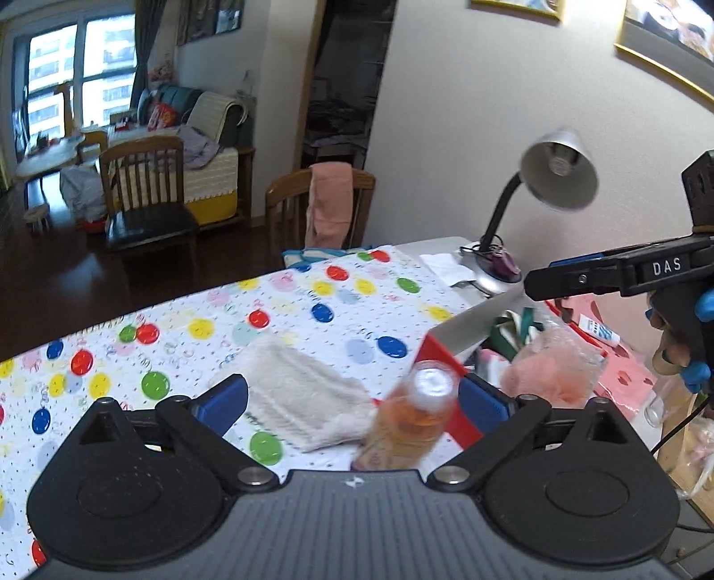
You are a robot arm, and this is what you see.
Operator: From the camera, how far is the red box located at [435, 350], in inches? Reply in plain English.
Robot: The range from the camera to the red box located at [435, 350] is 15.5 inches.
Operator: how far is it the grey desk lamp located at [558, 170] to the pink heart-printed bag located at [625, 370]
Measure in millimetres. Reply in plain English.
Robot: A string stretched from the grey desk lamp located at [558, 170] to the pink heart-printed bag located at [625, 370] would measure 449 millimetres.
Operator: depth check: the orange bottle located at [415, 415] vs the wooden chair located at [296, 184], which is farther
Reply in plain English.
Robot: Comparing how far the orange bottle located at [415, 415] and the wooden chair located at [296, 184] are from the camera, the farther is the wooden chair.
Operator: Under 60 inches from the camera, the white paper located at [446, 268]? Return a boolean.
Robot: true
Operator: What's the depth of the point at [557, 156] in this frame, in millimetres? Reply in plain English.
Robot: Looking through the camera, the point at [557, 156] is about 429 millimetres away.
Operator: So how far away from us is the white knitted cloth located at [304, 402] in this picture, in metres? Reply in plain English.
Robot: The white knitted cloth located at [304, 402] has a depth from the camera of 0.405 metres.
